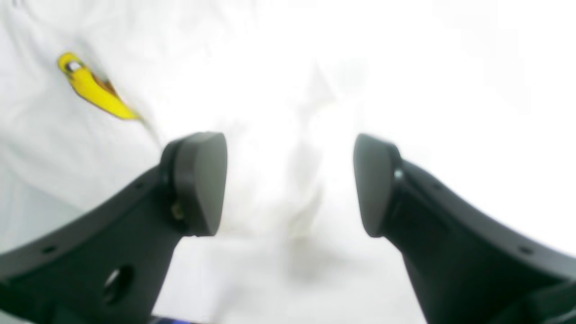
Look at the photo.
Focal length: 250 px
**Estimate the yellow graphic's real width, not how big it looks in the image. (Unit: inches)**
0.9 inches

